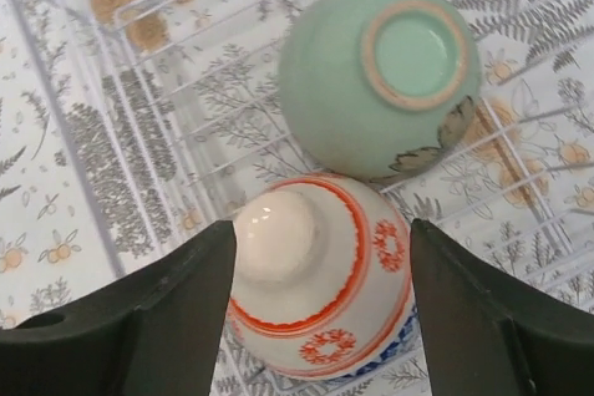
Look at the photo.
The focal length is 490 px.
**Question:** does the gripper need to shift left to line up with the mint green bowl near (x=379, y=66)
Answer yes or no.
**Answer:** No

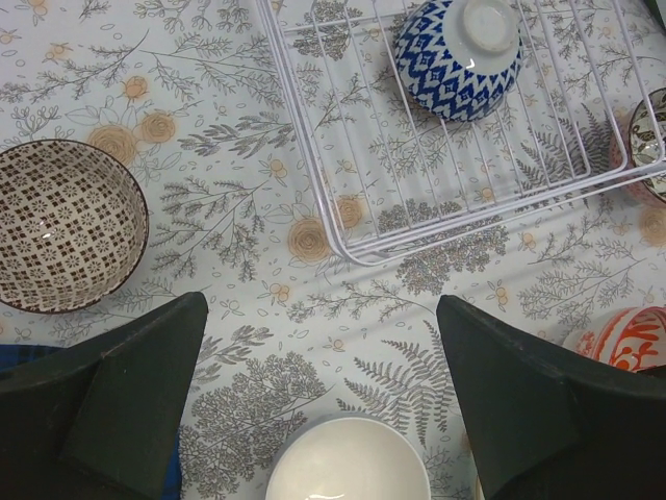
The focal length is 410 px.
**Question:** does the gripper need to shift left to line up with the blue cloth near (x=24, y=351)
Answer yes or no.
**Answer:** Yes

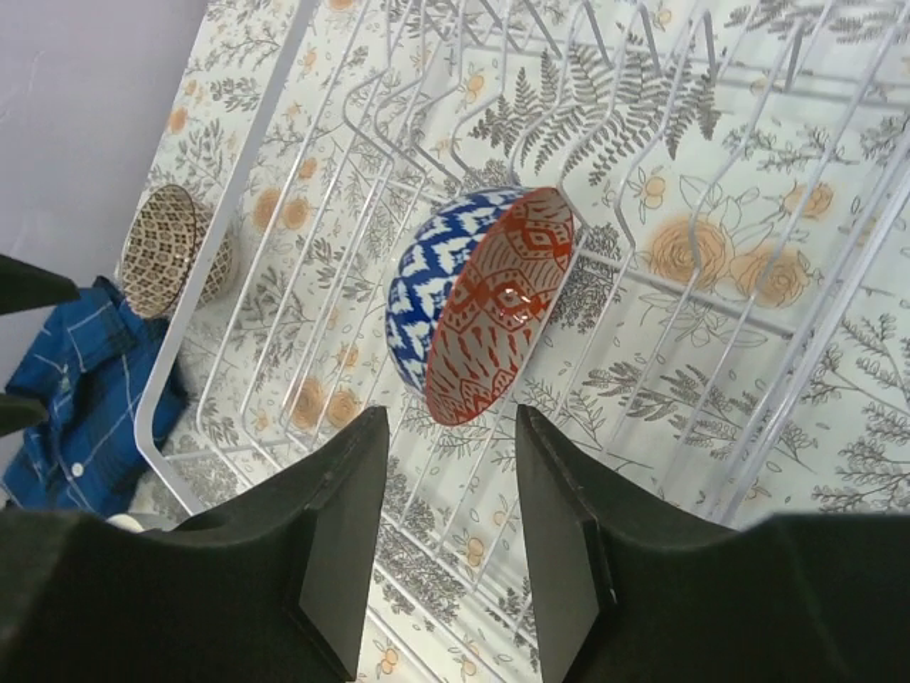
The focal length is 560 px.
**Question:** does the gripper need to shift left to line up with the dish rack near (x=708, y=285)
Answer yes or no.
**Answer:** No

